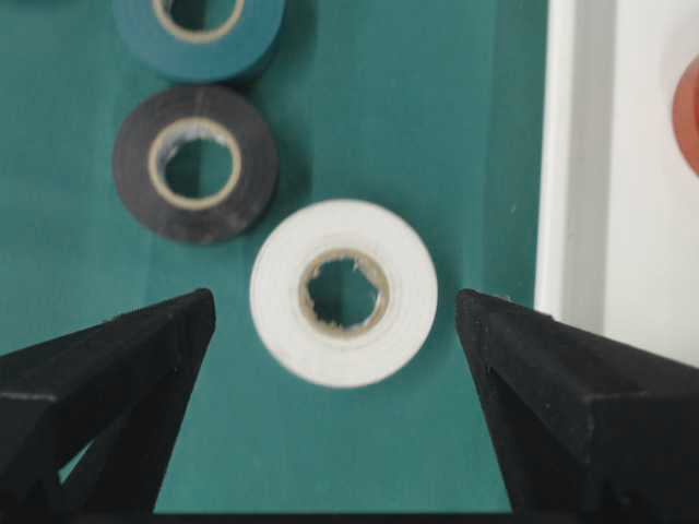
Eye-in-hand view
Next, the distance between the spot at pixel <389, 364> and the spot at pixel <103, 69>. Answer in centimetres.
About 17.1 cm, straight-line.

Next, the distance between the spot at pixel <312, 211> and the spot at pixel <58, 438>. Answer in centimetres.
About 20.0 cm, straight-line.

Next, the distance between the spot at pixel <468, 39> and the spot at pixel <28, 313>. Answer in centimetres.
About 21.8 cm, straight-line.

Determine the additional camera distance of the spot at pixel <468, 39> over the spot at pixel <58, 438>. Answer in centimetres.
Something like 21.5 cm.

